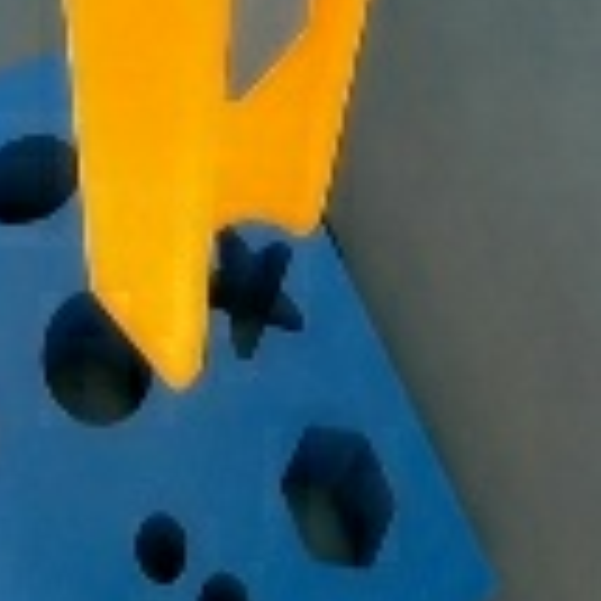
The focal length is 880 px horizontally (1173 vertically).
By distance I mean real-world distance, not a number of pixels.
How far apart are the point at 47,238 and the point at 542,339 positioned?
0.666ft

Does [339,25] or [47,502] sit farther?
[47,502]

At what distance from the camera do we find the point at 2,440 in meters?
0.31

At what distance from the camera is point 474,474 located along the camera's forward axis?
1.277 ft

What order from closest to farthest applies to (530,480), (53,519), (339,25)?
(339,25), (53,519), (530,480)

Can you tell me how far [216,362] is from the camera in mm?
345

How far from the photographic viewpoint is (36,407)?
31.8 centimetres

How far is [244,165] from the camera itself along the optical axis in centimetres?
18.0

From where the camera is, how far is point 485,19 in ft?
1.33

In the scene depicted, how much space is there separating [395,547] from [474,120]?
14.9cm

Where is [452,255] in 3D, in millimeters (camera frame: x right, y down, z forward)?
(65, -16, 403)

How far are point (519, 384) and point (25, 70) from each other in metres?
0.23

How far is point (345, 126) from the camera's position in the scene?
43.6 cm

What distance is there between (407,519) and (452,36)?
0.555 feet

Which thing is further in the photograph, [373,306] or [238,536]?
[373,306]

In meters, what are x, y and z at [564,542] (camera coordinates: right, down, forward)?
(0.100, 0.068, 0.369)

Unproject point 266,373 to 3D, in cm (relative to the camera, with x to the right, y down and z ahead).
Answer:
(-1.4, 2.1, 34.9)

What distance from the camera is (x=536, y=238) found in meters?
0.39

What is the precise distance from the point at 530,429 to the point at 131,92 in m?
0.28

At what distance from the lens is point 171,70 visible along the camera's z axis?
0.416ft

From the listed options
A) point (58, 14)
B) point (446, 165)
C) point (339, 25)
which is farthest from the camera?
point (58, 14)

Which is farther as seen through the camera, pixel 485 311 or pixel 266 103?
pixel 485 311

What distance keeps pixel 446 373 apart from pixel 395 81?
0.346 feet
